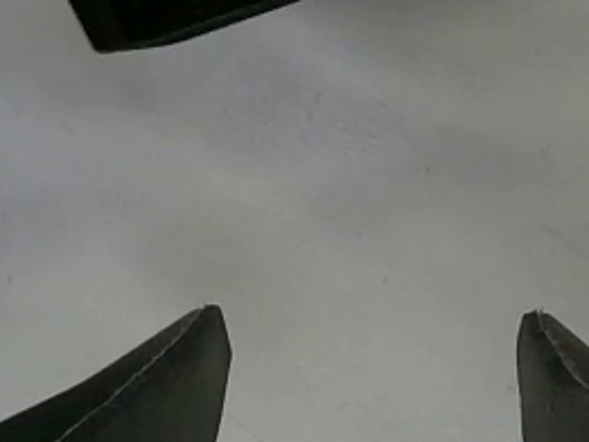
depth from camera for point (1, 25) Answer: 505 mm
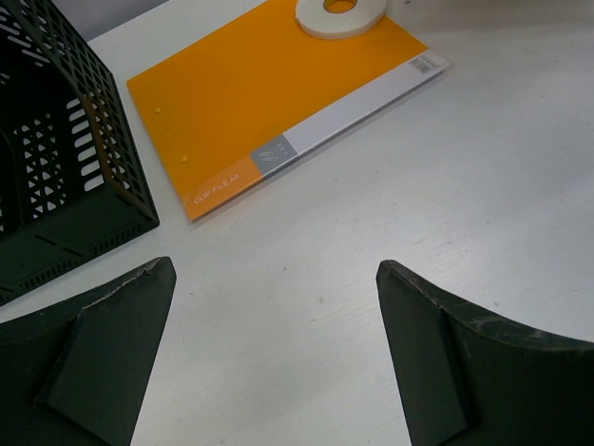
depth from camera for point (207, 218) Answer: 387 mm
